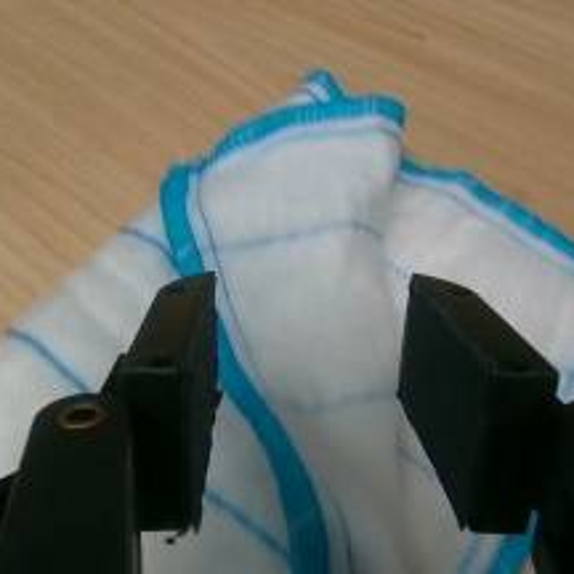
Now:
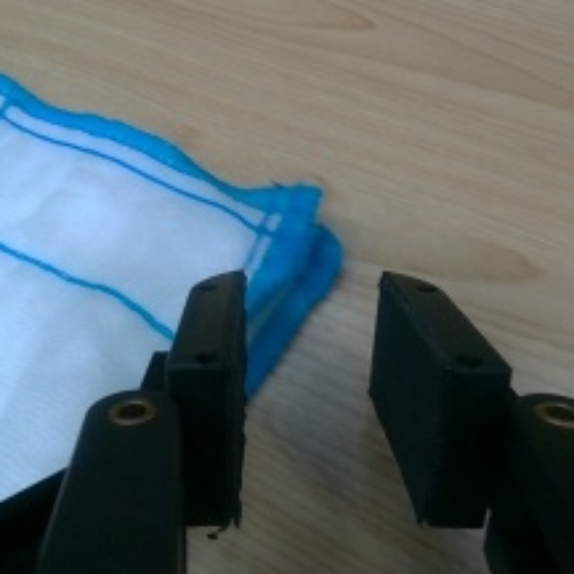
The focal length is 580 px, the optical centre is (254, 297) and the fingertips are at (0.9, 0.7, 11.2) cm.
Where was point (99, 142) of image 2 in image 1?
[464, 192]
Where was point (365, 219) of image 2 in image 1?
out of view
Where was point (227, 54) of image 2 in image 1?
[541, 136]
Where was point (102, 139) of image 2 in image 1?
[465, 189]
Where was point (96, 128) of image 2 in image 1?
[463, 179]
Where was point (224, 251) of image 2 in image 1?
out of view
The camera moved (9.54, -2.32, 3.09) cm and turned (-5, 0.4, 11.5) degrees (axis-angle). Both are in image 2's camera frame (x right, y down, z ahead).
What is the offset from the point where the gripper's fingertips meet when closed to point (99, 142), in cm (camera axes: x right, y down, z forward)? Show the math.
Match in image 1: (464, 192)
Lens distortion: small
Without the rotation = (464, 192) rotated by (5, -0.4, -11.5) degrees = (433, 99)
Shift in x = 433 - 99 = 334 px
Pixels from centre = 433 - 254 = 179 px
Depth = (focal length × move right - pixels from centre × move ahead) / shift = (580 × 9.54 - 179 × 3.09) / 334 = (5533.2 - 553.11) / 334 = 4980.09 / 334 = 14.9 cm
Right of the camera = (x - centre x) × depth / focal length = (99 - 254) × 14.9 / 580 = -4.0 cm
Down from the camera = (y - centre y) × depth / focal length = (142 - 297) × 14.9 / 580 = -4.0 cm
Offset = (right, down, depth) - fingertips = (-4.0, -4.0, 14.9) - (0.9, 0.7, 11.2) = (-4.9, -4.7, 3.7) cm
Between the fingers? no
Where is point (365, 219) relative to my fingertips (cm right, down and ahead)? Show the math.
Match in image 1: out of view, so can't triangulate
Depth by eye ≈ 14.0 cm
Right of the camera = (x - centre x) × depth / focal length = (365 - 254) × 14.0 / 580 = 2.7 cm
Down from the camera = (y - centre y) × depth / focal length = (219 - 297) × 14.0 / 580 = -1.9 cm
Offset = (right, down, depth) - fingertips = (2.7, -1.9, 14.0) - (0.9, 0.7, 11.2) = (1.8, -2.6, 2.8) cm
Between the fingers? no
